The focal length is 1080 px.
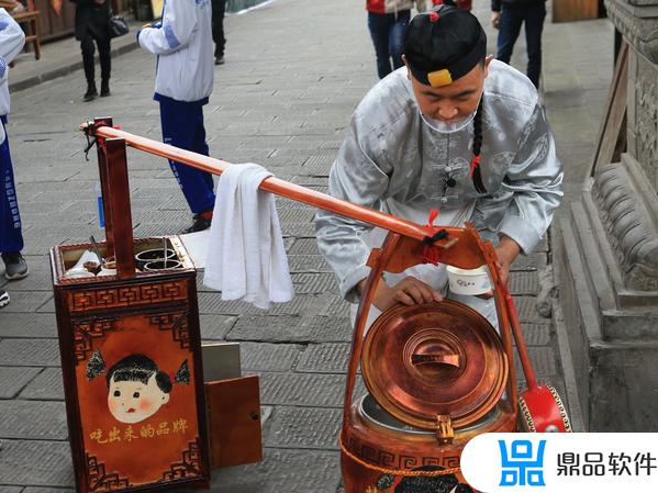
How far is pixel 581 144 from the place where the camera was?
7205 millimetres

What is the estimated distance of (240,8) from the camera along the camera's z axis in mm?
21120

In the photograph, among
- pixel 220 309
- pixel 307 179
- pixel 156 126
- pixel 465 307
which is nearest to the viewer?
pixel 465 307

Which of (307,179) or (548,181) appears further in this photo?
(307,179)

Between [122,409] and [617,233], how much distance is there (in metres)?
1.80

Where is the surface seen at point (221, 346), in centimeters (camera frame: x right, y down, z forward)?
(-36, 34, 363)

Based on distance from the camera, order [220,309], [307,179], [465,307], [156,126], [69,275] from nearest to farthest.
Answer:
[465,307]
[69,275]
[220,309]
[307,179]
[156,126]

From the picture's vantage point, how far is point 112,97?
1189 centimetres

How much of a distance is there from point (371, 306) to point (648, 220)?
1.20 metres

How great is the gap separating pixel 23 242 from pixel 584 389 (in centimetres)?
382

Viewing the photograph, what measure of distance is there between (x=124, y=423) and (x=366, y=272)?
3.44 ft

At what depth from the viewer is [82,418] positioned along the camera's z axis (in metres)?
3.33

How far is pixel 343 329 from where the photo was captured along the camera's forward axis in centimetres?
494

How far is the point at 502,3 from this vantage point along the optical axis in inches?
359

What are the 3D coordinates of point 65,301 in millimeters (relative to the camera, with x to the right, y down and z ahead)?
(-791, 165, 3233)

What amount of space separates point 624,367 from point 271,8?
1849 centimetres

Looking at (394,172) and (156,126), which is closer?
(394,172)

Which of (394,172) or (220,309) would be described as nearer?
(394,172)

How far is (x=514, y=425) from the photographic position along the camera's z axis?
2691 millimetres

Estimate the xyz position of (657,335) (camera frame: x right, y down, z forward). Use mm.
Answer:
(1089, 295, 3558)

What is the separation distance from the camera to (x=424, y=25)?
8.65 ft

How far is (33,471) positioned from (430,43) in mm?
2145

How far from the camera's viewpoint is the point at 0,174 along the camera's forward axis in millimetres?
5380
